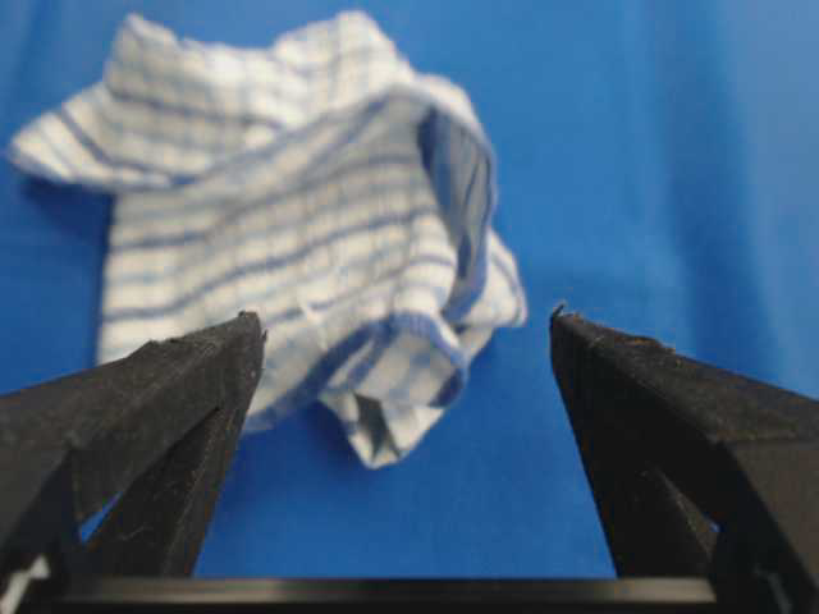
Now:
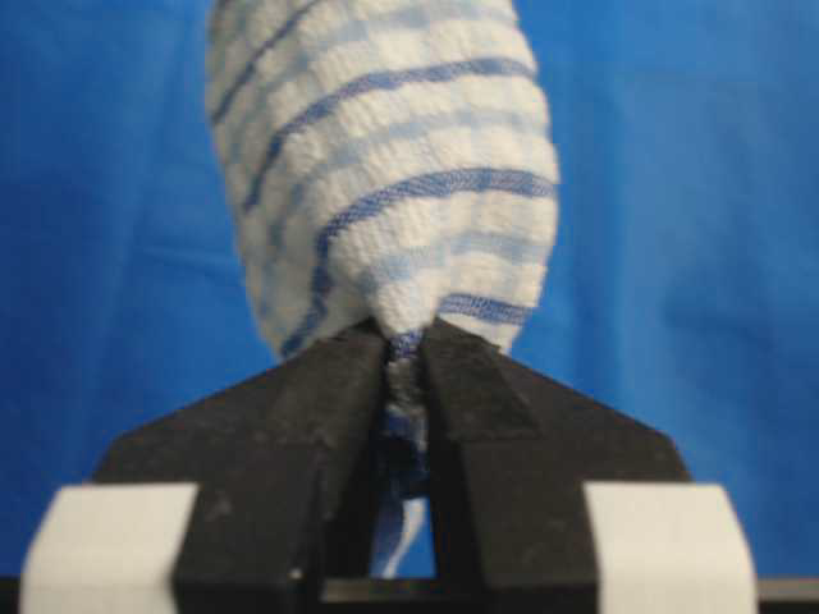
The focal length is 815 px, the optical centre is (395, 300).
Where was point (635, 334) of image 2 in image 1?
[776, 278]
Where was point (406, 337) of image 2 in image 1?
moved
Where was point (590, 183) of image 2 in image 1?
[669, 66]
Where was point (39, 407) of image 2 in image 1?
out of view
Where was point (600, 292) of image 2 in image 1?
[710, 220]
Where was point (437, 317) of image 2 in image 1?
moved
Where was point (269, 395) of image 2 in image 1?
on the gripper
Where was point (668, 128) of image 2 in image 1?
out of view
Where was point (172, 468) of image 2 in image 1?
on the gripper
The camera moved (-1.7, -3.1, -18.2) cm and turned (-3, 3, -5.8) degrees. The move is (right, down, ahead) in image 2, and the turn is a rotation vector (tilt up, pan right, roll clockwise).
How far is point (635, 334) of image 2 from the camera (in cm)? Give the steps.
Match in image 1: (776, 278)
Lens distortion: small
Corrected for the turn = (776, 278) rotated by (3, -3, 5.8) degrees = (728, 272)
Disparity in x = 728 − 635 = 93 px
Pixels from centre = 728 − 395 = 333 px
Depth = (focal length × move right − pixels from centre × move ahead) / disparity = (815 × (-1.7) − 333 × (-18.2)) / 93 = (-1385.5 − (-6060.6)) / 93 = 4675.1 / 93 = 50.3 cm
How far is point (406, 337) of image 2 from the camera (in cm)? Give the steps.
Match in image 1: it moved, so can't triangulate
Estimated depth ≈ 14.1 cm
